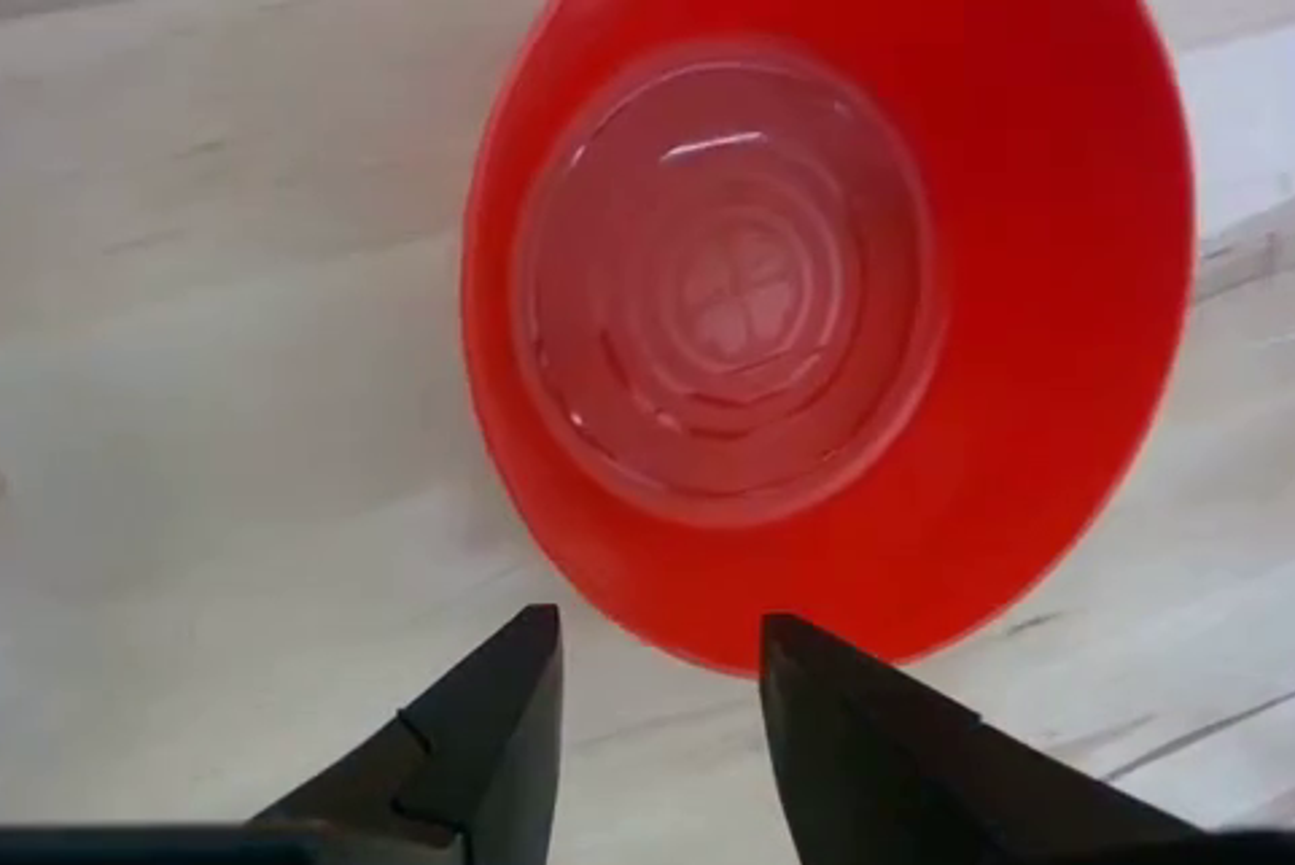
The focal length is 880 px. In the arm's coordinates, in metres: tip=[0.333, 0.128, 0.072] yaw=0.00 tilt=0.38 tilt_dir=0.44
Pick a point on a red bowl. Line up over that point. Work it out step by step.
Red bowl: at (1054, 297)
Spot straight below the gripper: (572, 573)
Gap right in the image ≈ 0.090 m
Gap up in the image ≈ 0.045 m
Image right, in the arm's axes = (cos(yaw), sin(yaw)) = (cos(0.00), sin(0.00)) = (1.000, 0.000)
Image up, in the arm's axes = (-sin(yaw), cos(yaw)) = (0.000, 1.000)
Move = gap right * image right + gap up * image up = 0.090 * (1.000, 0.000) + 0.045 * (0.000, 1.000) = (0.090, 0.045) m
Goal = tip + move = (0.333, 0.128) + (0.090, 0.045) = (0.423, 0.173) m
Length of the move = sqrt(0.090^2 + 0.045^2) = 0.101 m
Already lined up (within 0.02 m)? 0.101 >= 0.02, so no
